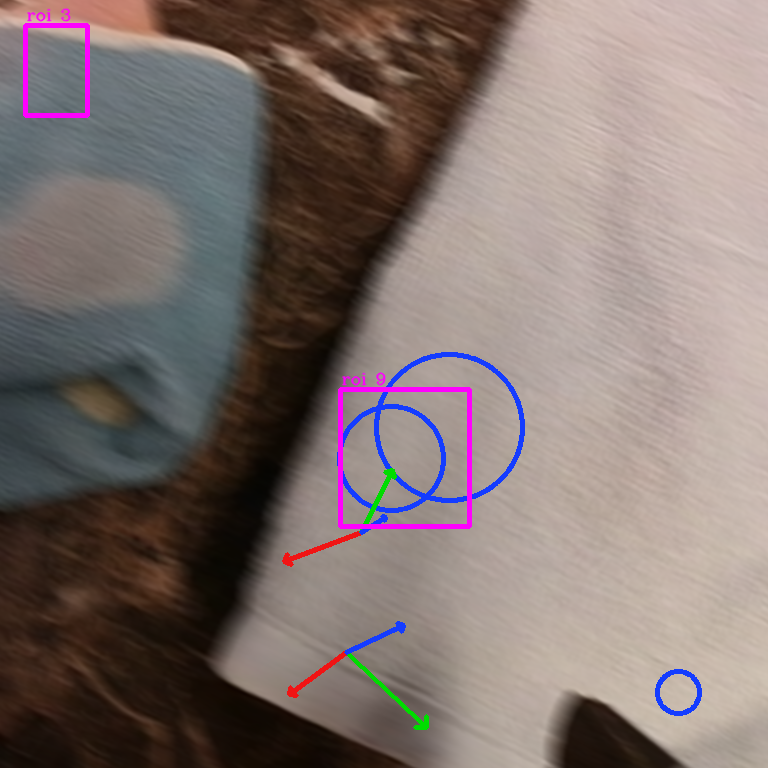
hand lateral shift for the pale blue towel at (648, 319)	Right by 80 millimetres.
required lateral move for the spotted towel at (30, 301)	Left.
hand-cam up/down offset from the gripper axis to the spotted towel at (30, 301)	Up by 53 millimetres.
